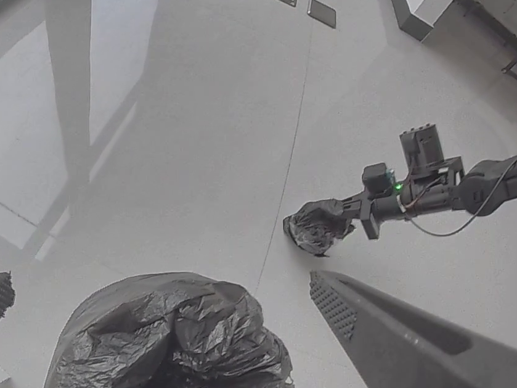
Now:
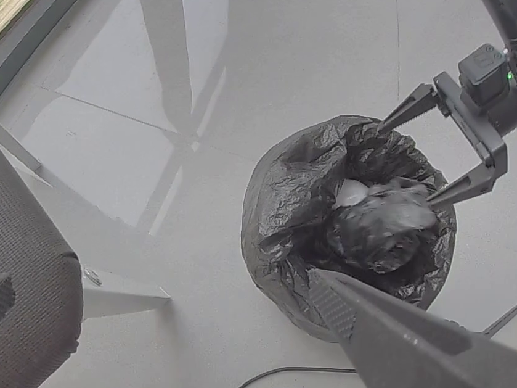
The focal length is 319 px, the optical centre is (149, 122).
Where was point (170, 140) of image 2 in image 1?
[17, 226]
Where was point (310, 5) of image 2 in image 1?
[210, 86]
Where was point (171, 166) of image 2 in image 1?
[12, 257]
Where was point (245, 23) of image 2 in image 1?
[133, 97]
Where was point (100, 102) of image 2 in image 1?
out of view
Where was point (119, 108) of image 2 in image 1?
out of view
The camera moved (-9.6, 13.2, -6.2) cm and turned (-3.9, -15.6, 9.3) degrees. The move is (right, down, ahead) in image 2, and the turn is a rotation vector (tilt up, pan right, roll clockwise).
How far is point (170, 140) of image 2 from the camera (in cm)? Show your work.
Match in image 1: (17, 226)
Lens distortion: too large to triangulate
Estimated depth ≈ 63.3 cm
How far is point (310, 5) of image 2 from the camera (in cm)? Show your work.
Match in image 1: (210, 86)
Lens distortion: too large to triangulate
Estimated depth ≈ 76.5 cm
